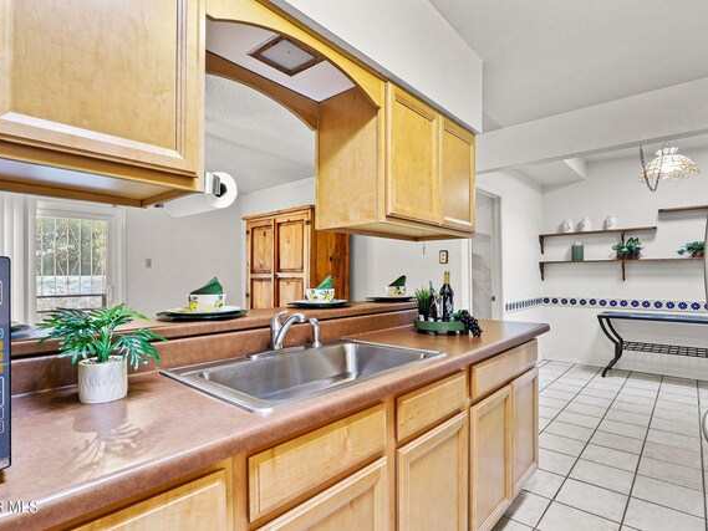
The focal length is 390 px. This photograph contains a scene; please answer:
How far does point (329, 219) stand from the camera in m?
1.92

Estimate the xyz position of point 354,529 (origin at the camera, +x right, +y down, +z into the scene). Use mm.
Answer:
(0, 693, 1026)

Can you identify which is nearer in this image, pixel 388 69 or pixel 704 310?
pixel 388 69

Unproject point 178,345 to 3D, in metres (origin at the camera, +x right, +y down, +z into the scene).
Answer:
(-0.57, 0.26, 1.26)

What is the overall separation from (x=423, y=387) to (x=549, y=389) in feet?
10.5

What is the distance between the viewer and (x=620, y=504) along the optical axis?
2001 millimetres

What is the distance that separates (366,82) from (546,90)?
65.4 inches

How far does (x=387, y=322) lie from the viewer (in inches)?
84.2

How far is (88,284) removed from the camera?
4.32 m

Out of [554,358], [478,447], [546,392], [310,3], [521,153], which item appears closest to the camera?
[310,3]

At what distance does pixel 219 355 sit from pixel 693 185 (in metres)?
5.01

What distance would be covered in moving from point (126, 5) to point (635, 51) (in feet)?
8.40

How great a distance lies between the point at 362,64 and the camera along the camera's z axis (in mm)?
1589

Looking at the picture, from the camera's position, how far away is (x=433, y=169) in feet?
6.51

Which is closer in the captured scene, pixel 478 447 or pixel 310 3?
pixel 310 3

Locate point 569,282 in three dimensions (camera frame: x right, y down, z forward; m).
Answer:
(2.69, 0.22, 4.92)

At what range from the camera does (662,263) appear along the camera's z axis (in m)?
4.33

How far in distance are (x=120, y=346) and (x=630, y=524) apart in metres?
2.31

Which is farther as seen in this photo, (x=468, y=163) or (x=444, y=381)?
(x=468, y=163)

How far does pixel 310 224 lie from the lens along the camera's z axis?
4.42m

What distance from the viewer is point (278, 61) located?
1.56 metres

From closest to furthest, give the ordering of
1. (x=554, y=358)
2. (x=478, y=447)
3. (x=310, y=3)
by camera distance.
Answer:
(x=310, y=3), (x=478, y=447), (x=554, y=358)

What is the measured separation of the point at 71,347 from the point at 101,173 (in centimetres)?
42
